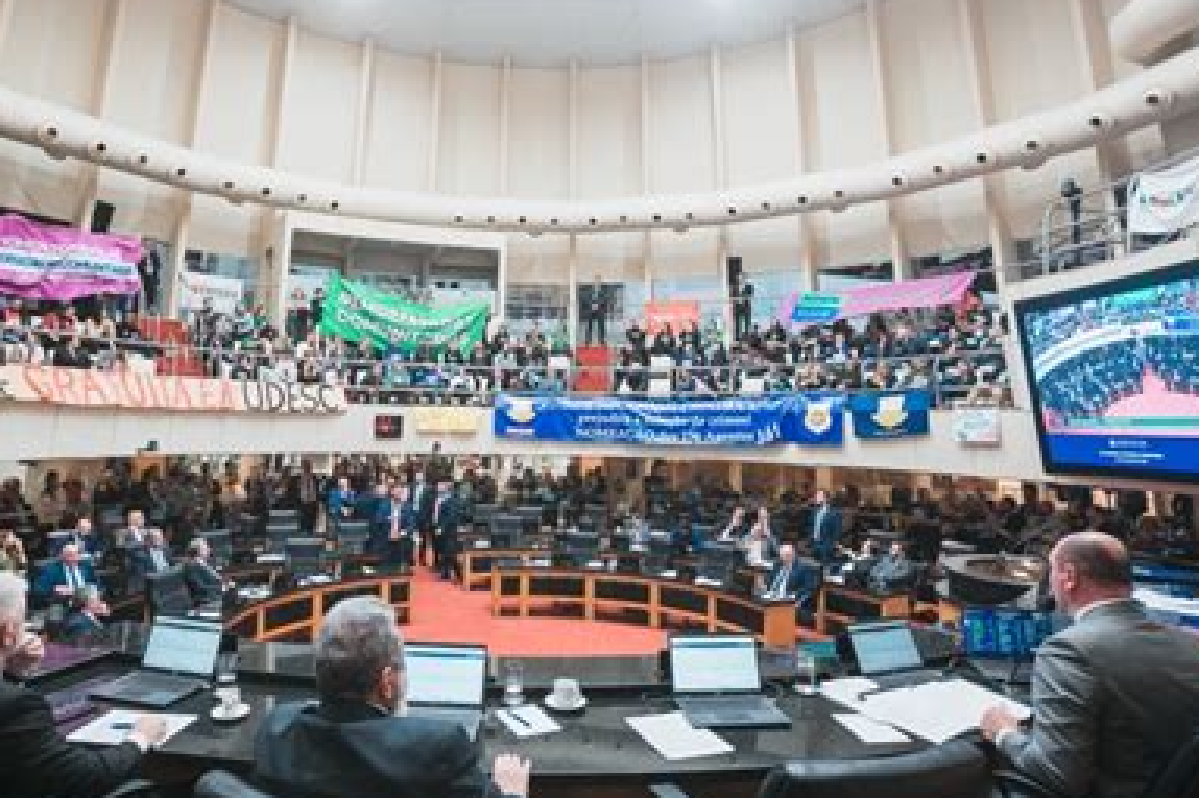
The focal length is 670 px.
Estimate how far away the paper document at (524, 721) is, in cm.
286.1
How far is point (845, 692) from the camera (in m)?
3.19
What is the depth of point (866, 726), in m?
2.76
